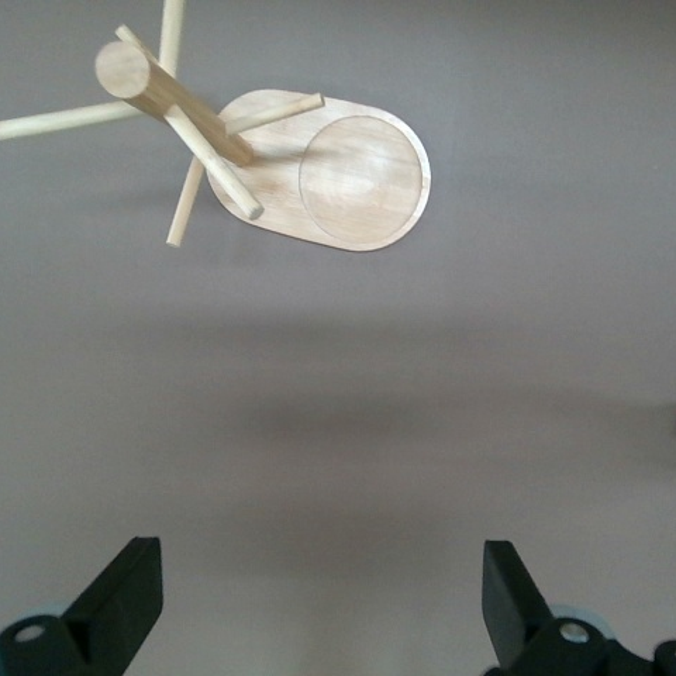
The gap from the gripper tips to the rack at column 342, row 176 is around 16.7 inches.
